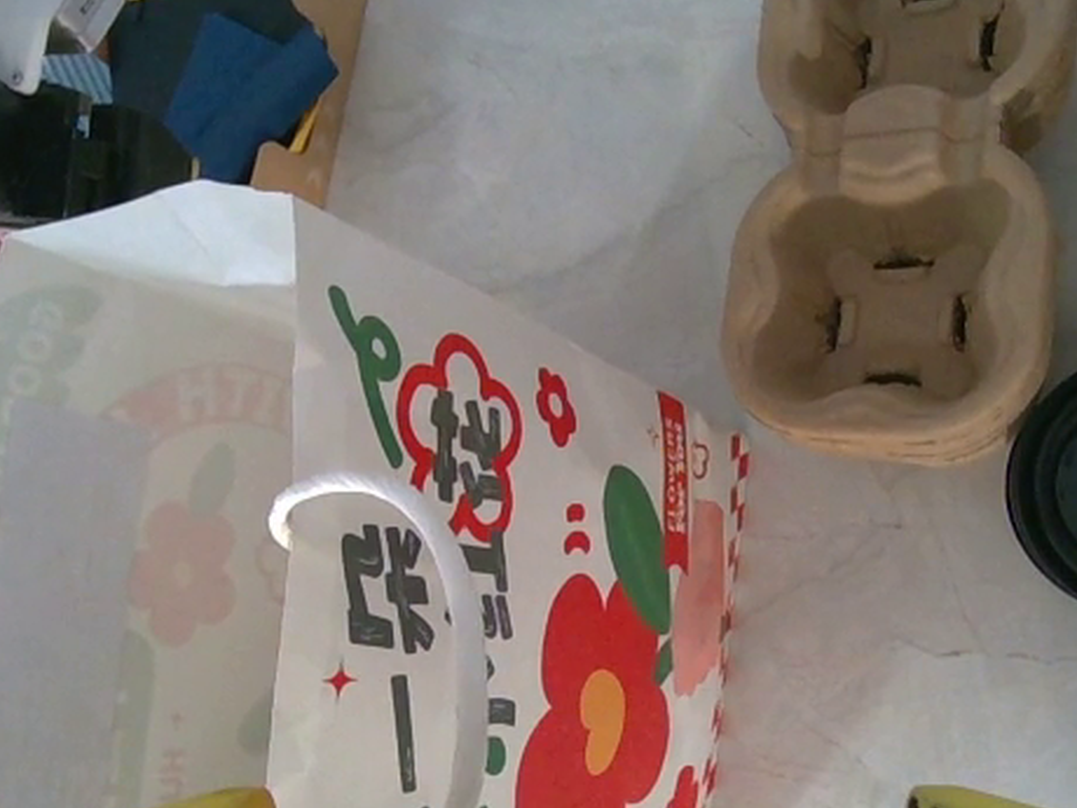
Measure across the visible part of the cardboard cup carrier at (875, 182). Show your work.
Actual size ≈ 9.1 cm
Opposite edges: (777, 174), (1045, 198)
Apparent size = √((1045 − 777)² + (198 − 174)²) = 269 px
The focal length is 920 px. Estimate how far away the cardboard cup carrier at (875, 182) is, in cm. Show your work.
Depth = focal length × actual size ÷ apparent size = 920 × 9.1 ÷ 269 = 31.1 cm
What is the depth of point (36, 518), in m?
0.258
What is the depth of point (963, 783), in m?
0.347
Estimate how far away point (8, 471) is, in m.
0.251
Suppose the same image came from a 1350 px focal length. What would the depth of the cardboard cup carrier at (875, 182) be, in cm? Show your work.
Depth = focal length × actual size ÷ apparent size = 1350 × 9.1 ÷ 269 = 45.7 cm
